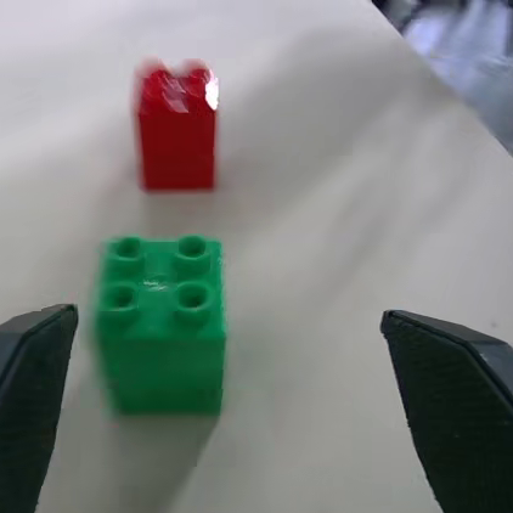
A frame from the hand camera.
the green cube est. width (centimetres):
3.1
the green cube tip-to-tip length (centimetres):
4.8
